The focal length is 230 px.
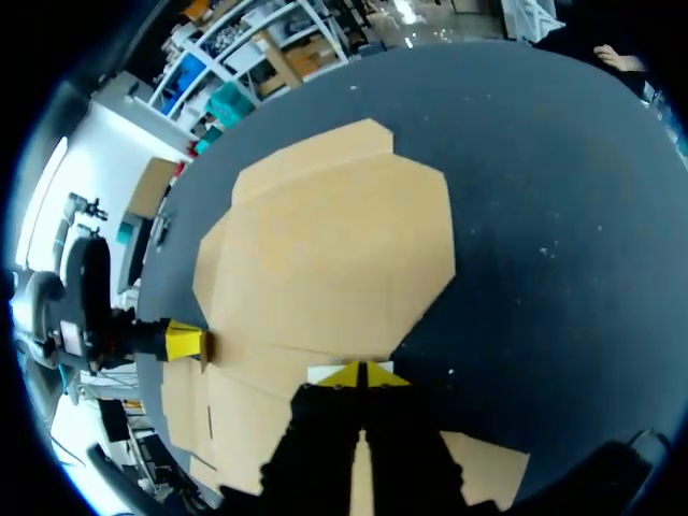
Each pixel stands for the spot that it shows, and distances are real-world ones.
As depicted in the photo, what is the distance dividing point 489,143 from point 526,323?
122 mm

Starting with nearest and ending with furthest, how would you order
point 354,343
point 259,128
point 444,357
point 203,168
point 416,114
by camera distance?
point 444,357
point 354,343
point 416,114
point 259,128
point 203,168

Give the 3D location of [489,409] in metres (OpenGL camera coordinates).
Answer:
(0.067, -0.068, -0.087)

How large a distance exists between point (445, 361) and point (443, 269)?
4.9 centimetres

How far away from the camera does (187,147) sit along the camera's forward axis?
212.5 cm

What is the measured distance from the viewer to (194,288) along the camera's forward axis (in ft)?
0.671

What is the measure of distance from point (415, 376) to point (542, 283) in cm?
8.5

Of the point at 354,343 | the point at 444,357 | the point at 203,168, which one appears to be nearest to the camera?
the point at 444,357

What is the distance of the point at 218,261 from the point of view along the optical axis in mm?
205

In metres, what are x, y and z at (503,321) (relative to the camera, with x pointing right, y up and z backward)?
(0.073, -0.023, -0.096)

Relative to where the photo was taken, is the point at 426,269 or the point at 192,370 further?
the point at 192,370

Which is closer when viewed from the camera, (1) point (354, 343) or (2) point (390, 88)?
(1) point (354, 343)

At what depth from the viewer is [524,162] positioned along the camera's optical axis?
106mm

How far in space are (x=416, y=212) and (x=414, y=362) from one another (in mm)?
84

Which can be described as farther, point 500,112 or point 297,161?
point 297,161

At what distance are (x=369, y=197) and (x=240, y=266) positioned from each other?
131mm

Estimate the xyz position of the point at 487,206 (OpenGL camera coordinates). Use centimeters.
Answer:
(7.5, 4.1, -11.3)

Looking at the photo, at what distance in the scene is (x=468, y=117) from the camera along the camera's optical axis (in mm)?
131

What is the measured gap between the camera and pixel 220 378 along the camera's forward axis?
0.170 m

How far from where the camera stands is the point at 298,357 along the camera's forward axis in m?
0.139

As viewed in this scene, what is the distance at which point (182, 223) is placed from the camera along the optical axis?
316 mm

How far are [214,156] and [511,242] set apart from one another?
498 mm

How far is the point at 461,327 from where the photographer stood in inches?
4.14
